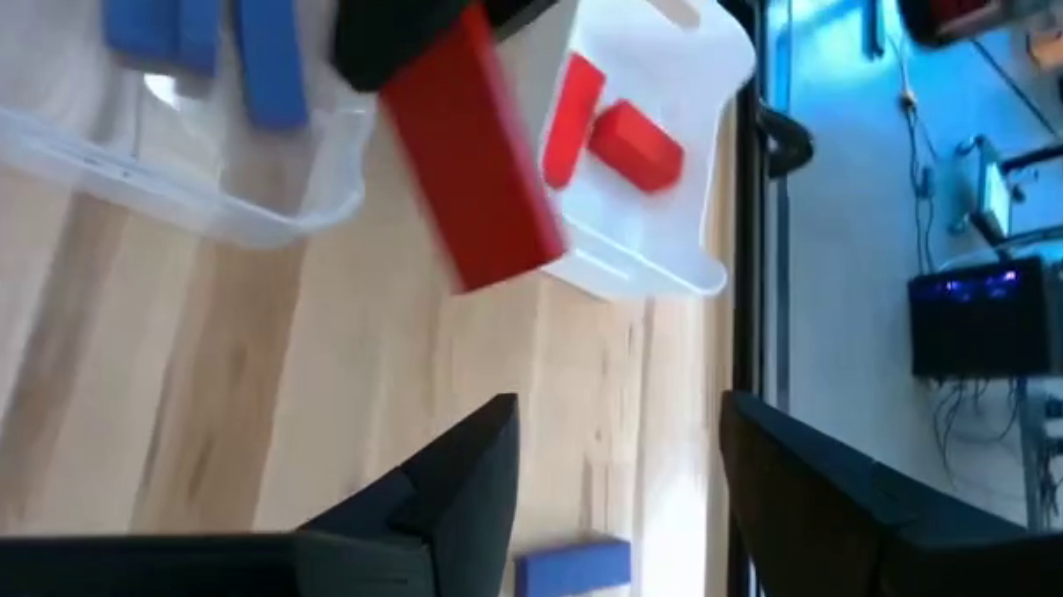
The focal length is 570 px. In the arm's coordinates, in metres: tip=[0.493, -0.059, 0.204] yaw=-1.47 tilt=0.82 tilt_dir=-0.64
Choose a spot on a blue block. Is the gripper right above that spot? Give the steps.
Blue block: pixel (580, 569)
Where the gripper would land: (342, 431)
Gap right in the picture ~ 0.136 m
Gap up in the picture ~ -0.077 m
Picture right, in the arm's axes = (cos(yaw), sin(yaw)) = (cos(-1.47), sin(-1.47)) = (0.101, -0.995)
Picture up, in the arm's axes = (-sin(yaw), cos(yaw)) = (0.995, 0.101)
Move = gap right * picture right + gap up * picture up = 0.136 * (0.101, -0.995) + (-0.077) * (0.995, 0.101) = (-0.063, -0.143) m
Goal = tip + move = (0.493, -0.059) + (-0.063, -0.143) = (0.430, -0.202) m
Distance to move = sqrt((-0.063)**2 + (-0.143)**2) = 0.156 m
Lined up (within 0.02 m)? 0.156 >= 0.02, so no
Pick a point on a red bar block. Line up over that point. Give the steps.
Red bar block: pixel (635, 146)
Where the gripper would land: (342, 431)
Gap right in the picture ~ 0.159 m
Gap up in the picture ~ 0.185 m
Picture right, in the arm's axes = (cos(yaw), sin(yaw)) = (cos(-1.47), sin(-1.47)) = (0.101, -0.995)
Picture up, in the arm's axes = (-sin(yaw), cos(yaw)) = (0.995, 0.101)
Move = gap right * picture right + gap up * picture up = 0.159 * (0.101, -0.995) + 0.185 * (0.995, 0.101) = (0.200, -0.140) m
Goal = tip + move = (0.493, -0.059) + (0.200, -0.140) = (0.693, -0.199) m
Distance to move = sqrt(0.200**2 + (-0.140)**2) = 0.244 m
Lined up to begin with (within 0.02 m)? 0.244 >= 0.02, so no
